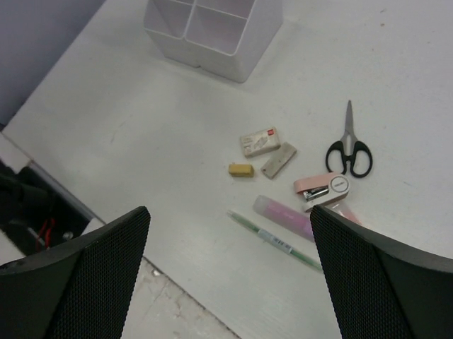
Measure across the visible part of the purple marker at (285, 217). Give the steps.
True size ≈ 2.4 cm
Opposite edges: (282, 225), (290, 209)
Size in pixels = √((290 - 282)² + (225 - 209)²) = 18 px
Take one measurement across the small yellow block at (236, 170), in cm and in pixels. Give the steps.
True size ≈ 3.5 cm
Opposite edges: (228, 170), (253, 170)
Size in pixels = 253 - 228 = 25 px
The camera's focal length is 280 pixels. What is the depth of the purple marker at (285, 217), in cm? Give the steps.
Distance from the camera = focal length · true size / size in pixels = 280 · 2.4 / 18 = 37.3 cm
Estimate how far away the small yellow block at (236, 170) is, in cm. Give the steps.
Distance from the camera = focal length · true size / size in pixels = 280 · 3.5 / 25 = 39.2 cm
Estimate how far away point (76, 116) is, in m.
0.533
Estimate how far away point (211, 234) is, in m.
0.390
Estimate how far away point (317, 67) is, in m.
0.429
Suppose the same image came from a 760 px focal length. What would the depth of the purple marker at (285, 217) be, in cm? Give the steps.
Distance from the camera = focal length · true size / size in pixels = 760 · 2.4 / 18 = 101.3 cm
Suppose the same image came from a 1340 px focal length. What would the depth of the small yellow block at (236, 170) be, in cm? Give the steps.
Distance from the camera = focal length · true size / size in pixels = 1340 · 3.5 / 25 = 187.6 cm
